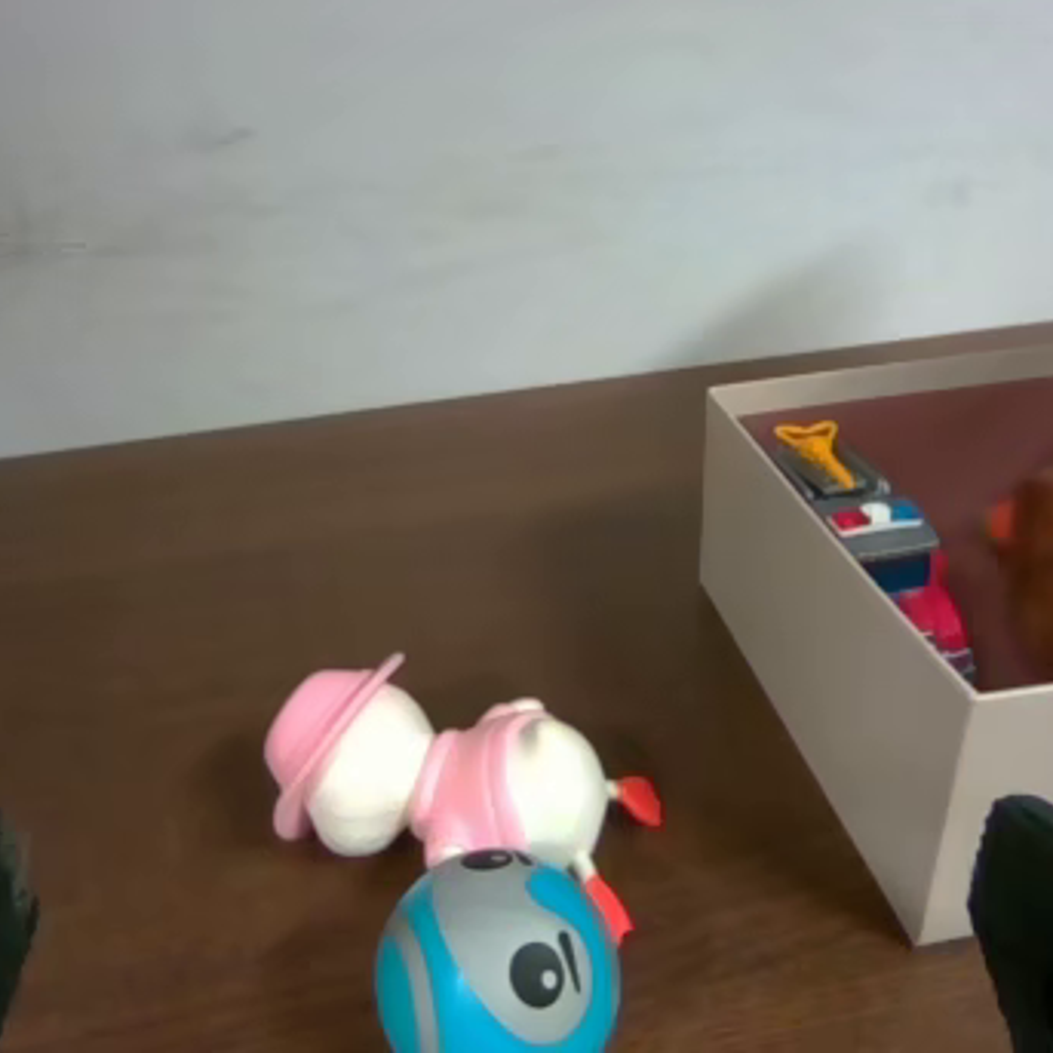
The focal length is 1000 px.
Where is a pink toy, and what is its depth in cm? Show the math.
Location: (495, 787)
Edge pixels: (270, 725), (600, 823)
Size in pixels = √((600 − 270)² + (823 − 725)²) = 344 px
Physical size ≈ 10.4 cm
Depth = focal length × physical size ÷ size in pixels = 1000 × 10.4 ÷ 344 = 30.2 cm
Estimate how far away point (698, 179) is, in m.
0.604
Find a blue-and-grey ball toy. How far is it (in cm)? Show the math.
Location: (495, 950)
Edge pixels: (379, 951), (615, 951)
Size in pixels = 615 − 379 = 236 px
Physical size ≈ 5.5 cm
Depth = focal length × physical size ÷ size in pixels = 1000 × 5.5 ÷ 236 = 23.3 cm
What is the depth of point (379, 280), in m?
0.597
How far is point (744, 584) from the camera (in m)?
0.383
